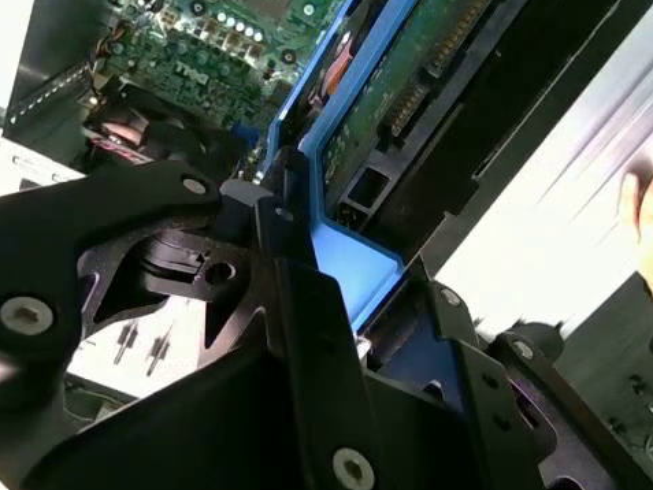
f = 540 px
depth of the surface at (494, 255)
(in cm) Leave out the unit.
53.4
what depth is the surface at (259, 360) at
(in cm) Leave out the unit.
8.4
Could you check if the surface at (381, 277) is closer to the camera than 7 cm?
No
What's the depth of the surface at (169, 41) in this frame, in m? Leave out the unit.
0.403
